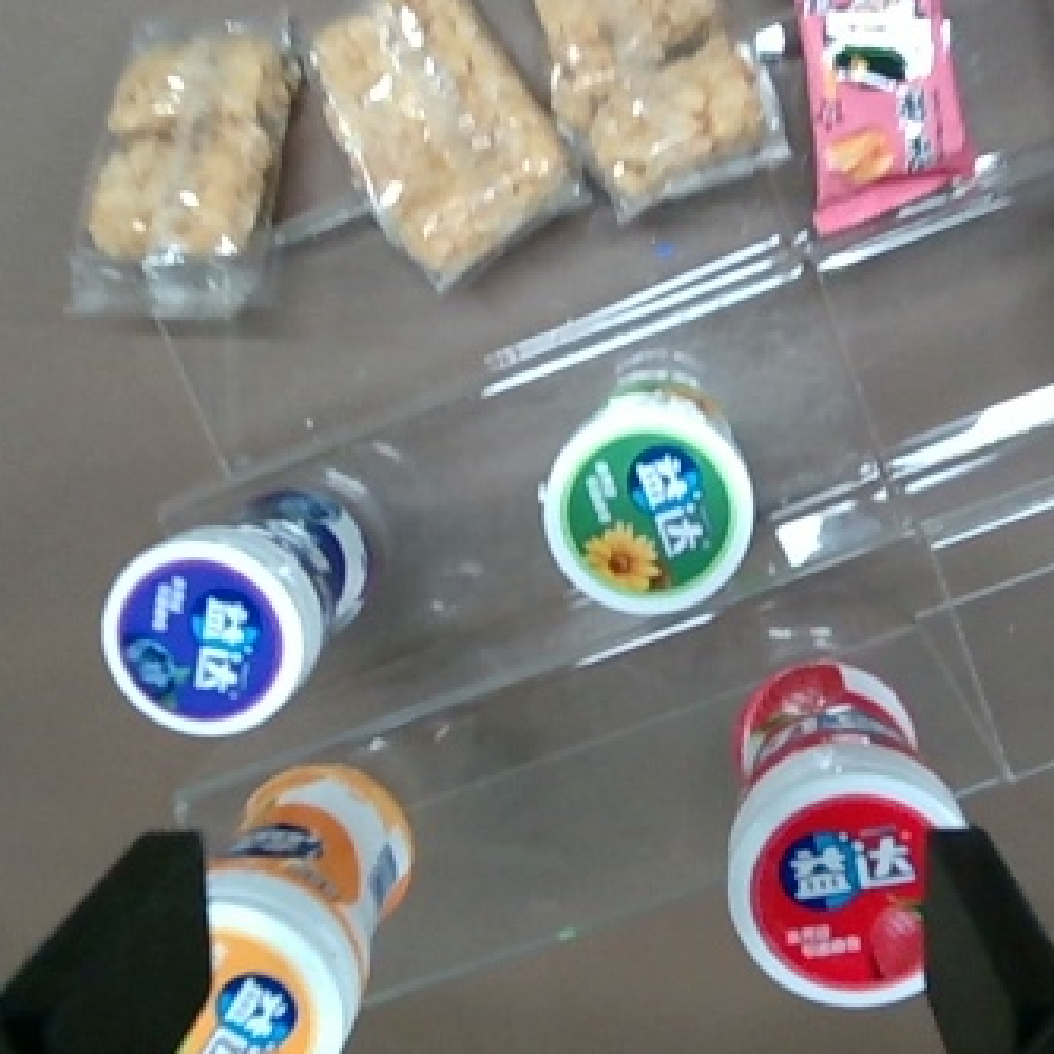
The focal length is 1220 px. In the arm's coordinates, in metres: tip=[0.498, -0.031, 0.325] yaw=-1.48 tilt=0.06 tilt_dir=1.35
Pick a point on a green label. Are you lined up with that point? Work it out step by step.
Green label: pixel (650, 508)
Where the gripper would land: (657, 556)
Gap right in the picture ≈ -0.002 m
Gap up in the picture ≈ 0.013 m
Picture right, in the arm's axes = (cos(yaw), sin(yaw)) = (cos(-1.48), sin(-1.48)) = (0.091, -0.996)
Picture up, in the arm's axes = (-sin(yaw), cos(yaw)) = (0.996, 0.091)
Move = gap right × picture right + gap up × picture up = -0.002 × (0.091, -0.996) + 0.013 × (0.996, 0.091) = (0.013, 0.003) m
Goal = tip + move = (0.498, -0.031) + (0.013, 0.003) = (0.511, -0.028) m
Distance to move = √(0.013² + 0.003²) = 0.013 m
Lined up (within 0.02 m)? 0.013 < 0.02, so yes
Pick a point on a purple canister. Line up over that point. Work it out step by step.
Purple canister: pixel (219, 618)
Where the gripper would land: (657, 556)
Gap right in the picture ≈ -0.117 m
Gap up in the picture ≈ -0.015 m
Picture right, in the arm's axes = (cos(yaw), sin(yaw)) = (cos(-1.48), sin(-1.48)) = (0.091, -0.996)
Picture up, in the arm's axes = (-sin(yaw), cos(yaw)) = (0.996, 0.091)
Move = gap right × picture right + gap up × picture up = -0.117 × (0.091, -0.996) + (-0.015) × (0.996, 0.091) = (-0.026, 0.115) m
Goal = tip + move = (0.498, -0.031) + (-0.026, 0.115) = (0.472, 0.084) m
Distance to move = √((-0.026)² + 0.115²) = 0.118 m
Lined up to begin with (within 0.02 m)? 0.118 ≥ 0.02, so no
